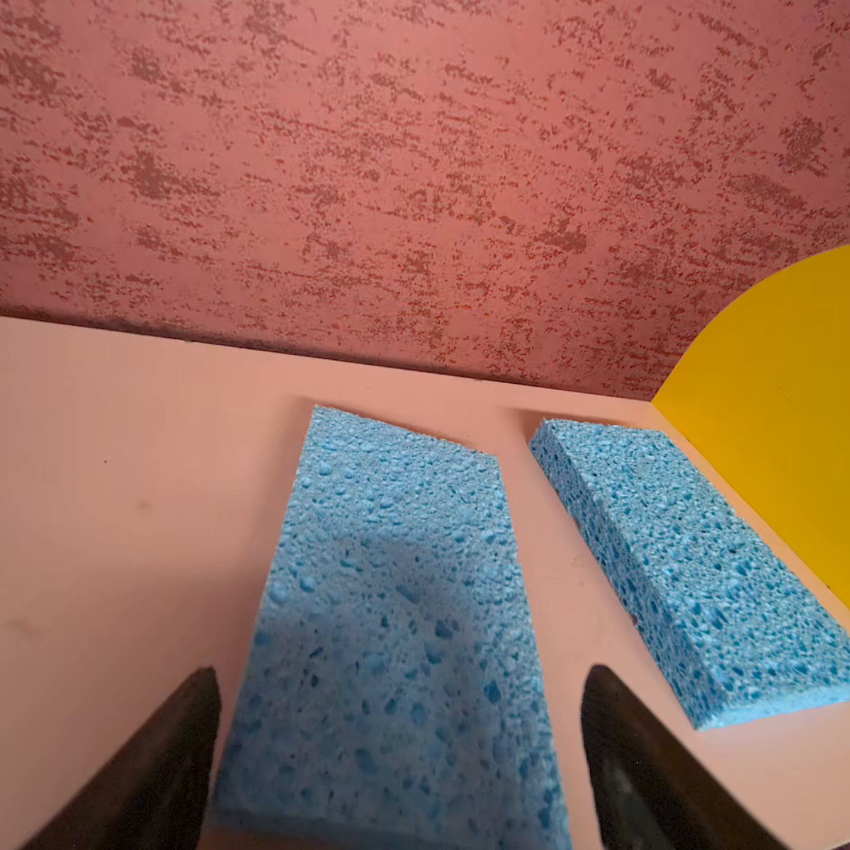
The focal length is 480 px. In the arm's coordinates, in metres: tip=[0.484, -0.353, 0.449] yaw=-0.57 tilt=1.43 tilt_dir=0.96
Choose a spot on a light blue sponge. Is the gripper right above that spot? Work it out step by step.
Light blue sponge: at (387, 745)
Where the gripper would land: (380, 727)
Error right in the image ≈ 0.002 m
Error up in the image ≈ -0.003 m
Image right, in the arm's axes = (cos(yaw), sin(yaw)) = (cos(-0.57), sin(-0.57)) = (0.842, -0.540)
Image up, in the arm's axes = (-sin(yaw), cos(yaw)) = (0.540, 0.842)
Move = error right × image right + error up × image up = 0.002 × (0.842, -0.540) + (-0.003) × (0.540, 0.842) = (0.000, -0.004) m
Target = tip + move = (0.484, -0.353) + (0.000, -0.004) = (0.484, -0.357) m
Length of the move = √(0.000² + (-0.004)²) = 0.004 m
Lined up (within 0.02 m)? 0.004 < 0.02, so yes
